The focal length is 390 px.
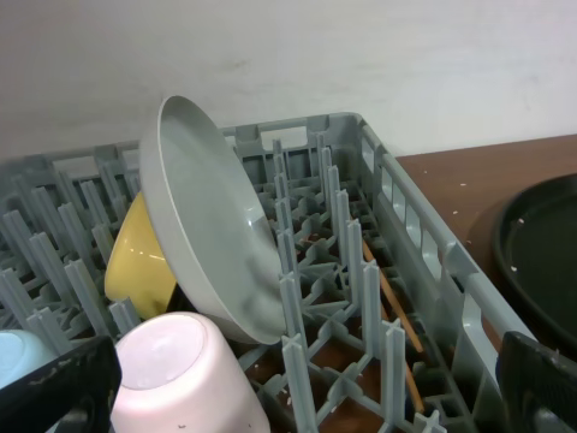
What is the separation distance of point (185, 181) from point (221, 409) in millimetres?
172

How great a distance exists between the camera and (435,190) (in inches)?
20.16

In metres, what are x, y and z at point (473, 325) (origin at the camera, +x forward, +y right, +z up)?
(0.232, 0.113, -0.067)

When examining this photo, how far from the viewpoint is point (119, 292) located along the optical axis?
28.7cm

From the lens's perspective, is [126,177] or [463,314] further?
[126,177]

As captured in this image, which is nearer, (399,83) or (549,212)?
(549,212)

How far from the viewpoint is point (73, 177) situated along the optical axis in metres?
0.539

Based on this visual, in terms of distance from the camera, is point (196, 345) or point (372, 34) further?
point (372, 34)

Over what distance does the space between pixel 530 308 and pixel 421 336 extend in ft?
0.297

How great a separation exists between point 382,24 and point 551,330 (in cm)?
44.0

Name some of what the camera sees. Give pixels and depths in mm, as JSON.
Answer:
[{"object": "plate", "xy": [208, 217], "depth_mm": 318}, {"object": "pink cup", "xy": [185, 373], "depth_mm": 186}]

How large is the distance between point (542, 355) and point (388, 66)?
0.552m

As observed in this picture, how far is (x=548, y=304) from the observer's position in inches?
12.13

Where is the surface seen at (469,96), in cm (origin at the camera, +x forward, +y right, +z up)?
(58.1, 27.8, 18.3)

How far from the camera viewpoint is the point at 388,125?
1.973 ft

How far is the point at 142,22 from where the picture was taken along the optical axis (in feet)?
1.741

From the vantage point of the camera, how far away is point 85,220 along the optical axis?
51.6 centimetres

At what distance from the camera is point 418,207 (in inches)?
11.65
